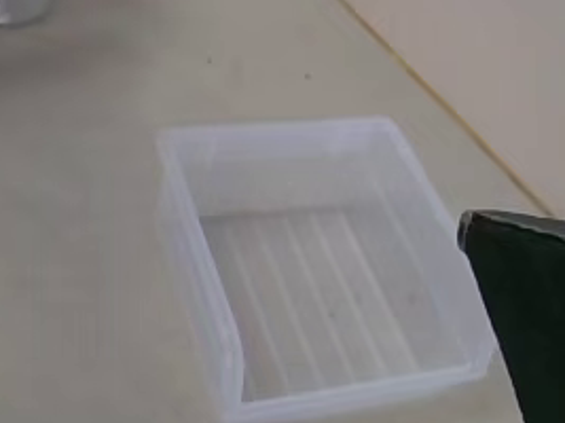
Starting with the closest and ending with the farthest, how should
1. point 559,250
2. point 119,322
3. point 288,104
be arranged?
point 559,250, point 119,322, point 288,104

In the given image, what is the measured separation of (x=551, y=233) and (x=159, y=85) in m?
0.300

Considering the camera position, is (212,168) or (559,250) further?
(212,168)

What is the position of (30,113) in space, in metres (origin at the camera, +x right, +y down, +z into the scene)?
(-0.105, -0.041, 0.338)

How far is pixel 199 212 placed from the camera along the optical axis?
0.332 meters

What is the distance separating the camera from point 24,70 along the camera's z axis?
35.2 centimetres

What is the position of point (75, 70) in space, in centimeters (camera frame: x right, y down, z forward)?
(-9.2, -6.3, 36.2)

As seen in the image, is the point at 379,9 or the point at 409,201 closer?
the point at 409,201

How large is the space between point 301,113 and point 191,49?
0.061m

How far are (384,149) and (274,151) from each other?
4.8 centimetres

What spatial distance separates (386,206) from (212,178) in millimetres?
77

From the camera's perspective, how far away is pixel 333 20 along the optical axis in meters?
0.443

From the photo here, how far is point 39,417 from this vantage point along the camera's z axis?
0.260 metres

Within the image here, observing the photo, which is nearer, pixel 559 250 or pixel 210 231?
pixel 559 250

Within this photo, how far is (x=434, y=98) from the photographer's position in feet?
1.398

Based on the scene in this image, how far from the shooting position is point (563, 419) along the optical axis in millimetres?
89

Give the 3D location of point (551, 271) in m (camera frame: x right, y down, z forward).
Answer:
(0.027, 0.006, 0.090)

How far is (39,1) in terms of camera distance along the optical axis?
0.366 meters

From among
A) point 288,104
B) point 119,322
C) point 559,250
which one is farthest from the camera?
point 288,104

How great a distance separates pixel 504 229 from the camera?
0.099 metres

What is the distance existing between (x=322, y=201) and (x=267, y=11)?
12.9 centimetres

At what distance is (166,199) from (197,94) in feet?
0.232

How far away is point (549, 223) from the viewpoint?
9.8 cm
